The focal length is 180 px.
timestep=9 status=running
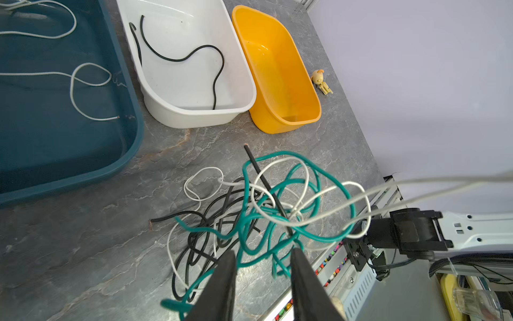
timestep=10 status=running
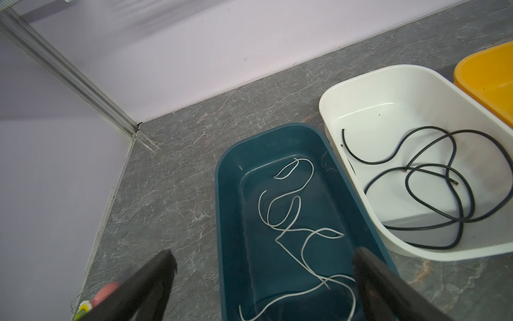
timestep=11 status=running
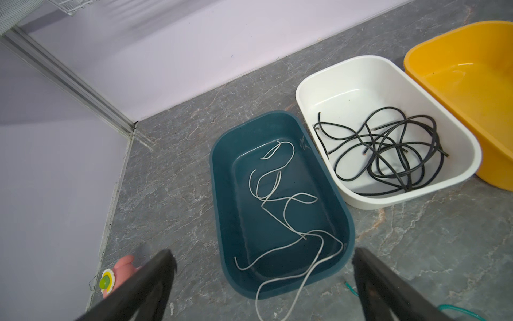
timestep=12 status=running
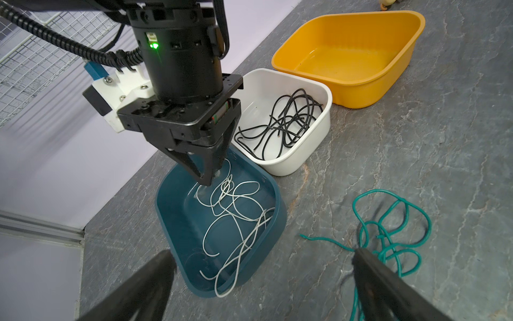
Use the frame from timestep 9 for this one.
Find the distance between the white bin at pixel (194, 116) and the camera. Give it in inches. 8.9
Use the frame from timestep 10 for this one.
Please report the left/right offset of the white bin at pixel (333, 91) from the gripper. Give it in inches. right 4.8
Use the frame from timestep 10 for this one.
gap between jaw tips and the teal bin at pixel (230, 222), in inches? 6.5
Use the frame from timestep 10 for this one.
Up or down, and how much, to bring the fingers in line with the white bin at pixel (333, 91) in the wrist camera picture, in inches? up 1.8
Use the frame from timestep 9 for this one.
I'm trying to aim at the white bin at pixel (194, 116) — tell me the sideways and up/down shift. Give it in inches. left 3.1, then up 1.2
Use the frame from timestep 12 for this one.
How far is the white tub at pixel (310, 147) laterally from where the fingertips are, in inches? right 3.3
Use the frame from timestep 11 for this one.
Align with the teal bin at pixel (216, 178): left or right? left
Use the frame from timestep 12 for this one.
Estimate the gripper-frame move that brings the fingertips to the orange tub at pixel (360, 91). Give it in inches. right 6.2, then up 1.9, then forward 8.9
